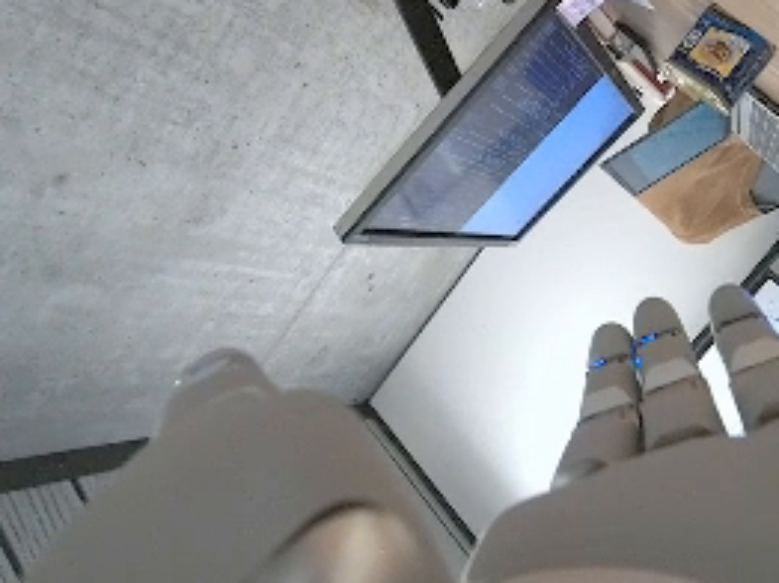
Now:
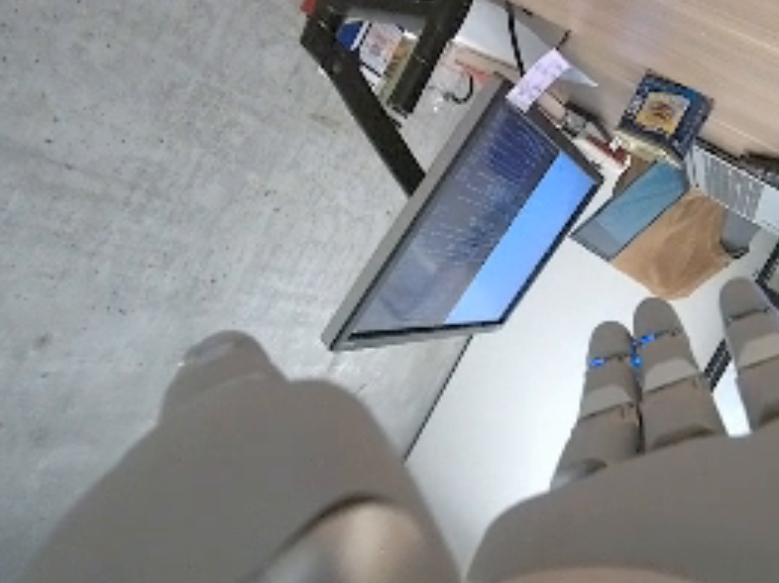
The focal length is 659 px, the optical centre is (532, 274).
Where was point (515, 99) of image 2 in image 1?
[566, 11]
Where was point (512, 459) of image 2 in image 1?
[515, 371]
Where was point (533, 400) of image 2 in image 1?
[537, 317]
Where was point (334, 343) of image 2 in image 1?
[346, 235]
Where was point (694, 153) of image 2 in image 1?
[744, 100]
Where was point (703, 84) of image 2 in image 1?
[767, 28]
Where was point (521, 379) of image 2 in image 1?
[531, 292]
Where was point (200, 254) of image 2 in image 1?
[224, 117]
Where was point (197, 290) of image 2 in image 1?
[217, 153]
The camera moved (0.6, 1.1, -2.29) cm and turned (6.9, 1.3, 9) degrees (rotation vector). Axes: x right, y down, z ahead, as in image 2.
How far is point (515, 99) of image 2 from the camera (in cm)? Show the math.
Match in image 1: (566, 11)
Lens distortion: small, but non-square pixels can throw off triangulation
Depth by eye ≈ 79.8 cm
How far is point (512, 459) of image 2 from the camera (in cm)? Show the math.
Match in image 1: (515, 371)
Lens distortion: small, but non-square pixels can throw off triangulation
Depth by eye ≈ 251.3 cm
